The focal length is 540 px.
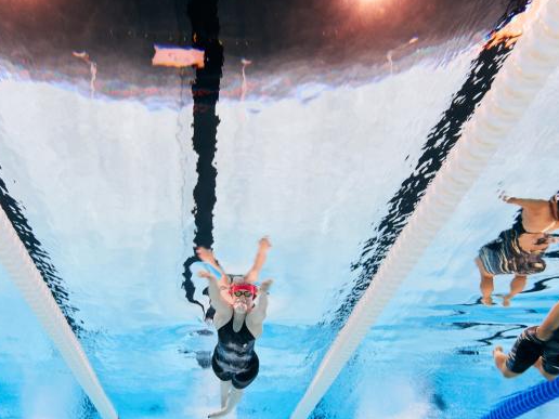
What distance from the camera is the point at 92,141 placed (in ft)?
13.8

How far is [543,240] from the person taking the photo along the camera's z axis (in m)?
6.06

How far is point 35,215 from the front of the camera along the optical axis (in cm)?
509

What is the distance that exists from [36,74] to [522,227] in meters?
4.77

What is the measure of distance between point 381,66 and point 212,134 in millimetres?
1330

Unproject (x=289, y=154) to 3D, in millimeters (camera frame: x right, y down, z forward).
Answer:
(69, -449, 4529)

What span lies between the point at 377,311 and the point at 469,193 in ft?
4.79

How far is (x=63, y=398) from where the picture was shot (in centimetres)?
1070

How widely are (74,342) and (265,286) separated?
6.90ft

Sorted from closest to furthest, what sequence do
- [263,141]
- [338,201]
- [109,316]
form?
[263,141] < [338,201] < [109,316]

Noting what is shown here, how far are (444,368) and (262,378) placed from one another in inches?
132

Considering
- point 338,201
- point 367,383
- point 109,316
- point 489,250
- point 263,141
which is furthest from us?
point 367,383

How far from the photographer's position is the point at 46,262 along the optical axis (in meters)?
5.95

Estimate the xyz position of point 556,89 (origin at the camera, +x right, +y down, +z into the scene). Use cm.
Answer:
(192, -83, 414)

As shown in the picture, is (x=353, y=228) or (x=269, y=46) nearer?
(x=269, y=46)

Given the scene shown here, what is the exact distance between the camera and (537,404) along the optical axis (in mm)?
6686

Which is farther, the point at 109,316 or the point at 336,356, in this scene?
the point at 109,316

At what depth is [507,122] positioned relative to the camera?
2.83m

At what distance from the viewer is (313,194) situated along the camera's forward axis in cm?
507

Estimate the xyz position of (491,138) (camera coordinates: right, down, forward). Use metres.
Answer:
(1.06, -0.36, 2.94)

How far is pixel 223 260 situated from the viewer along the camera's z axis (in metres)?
6.06

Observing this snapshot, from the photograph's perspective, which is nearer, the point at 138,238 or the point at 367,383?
the point at 138,238

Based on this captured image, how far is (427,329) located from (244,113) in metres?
5.70
